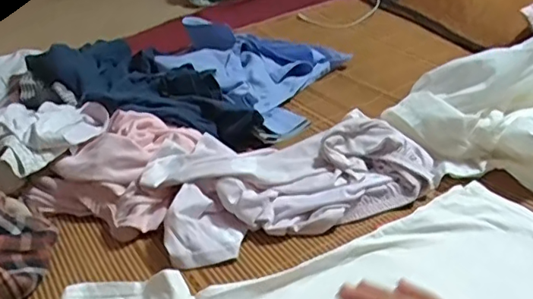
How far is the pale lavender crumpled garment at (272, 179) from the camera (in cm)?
74.5
